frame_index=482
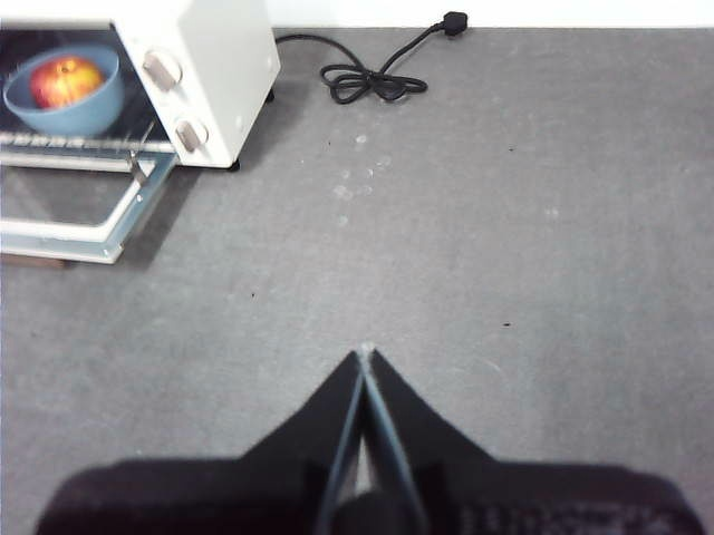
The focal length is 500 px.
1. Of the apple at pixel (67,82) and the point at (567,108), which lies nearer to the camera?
The apple at pixel (67,82)
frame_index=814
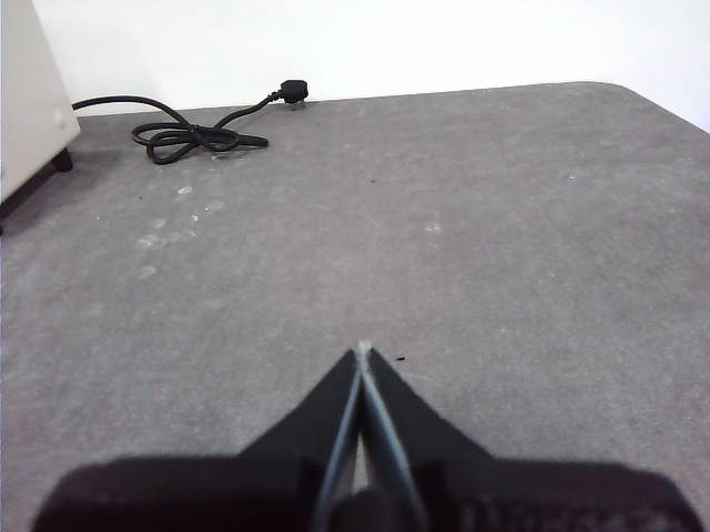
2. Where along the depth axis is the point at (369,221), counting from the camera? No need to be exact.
42 cm
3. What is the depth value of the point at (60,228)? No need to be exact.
43 cm
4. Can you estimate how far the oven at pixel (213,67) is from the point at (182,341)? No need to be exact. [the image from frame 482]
28 cm
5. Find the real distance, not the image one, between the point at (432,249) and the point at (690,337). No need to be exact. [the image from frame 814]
17 cm
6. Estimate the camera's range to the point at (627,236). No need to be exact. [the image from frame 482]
50 cm
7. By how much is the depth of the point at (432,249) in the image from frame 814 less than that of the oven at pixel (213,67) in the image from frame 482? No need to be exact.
13 cm
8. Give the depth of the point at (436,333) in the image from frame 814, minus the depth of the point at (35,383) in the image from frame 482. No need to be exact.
-16 cm
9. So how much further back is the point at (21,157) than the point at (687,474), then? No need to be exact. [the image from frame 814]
22 cm
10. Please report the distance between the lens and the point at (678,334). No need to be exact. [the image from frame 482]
44 cm
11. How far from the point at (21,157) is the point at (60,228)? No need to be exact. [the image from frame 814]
8 cm
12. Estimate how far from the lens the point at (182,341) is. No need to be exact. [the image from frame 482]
48 cm
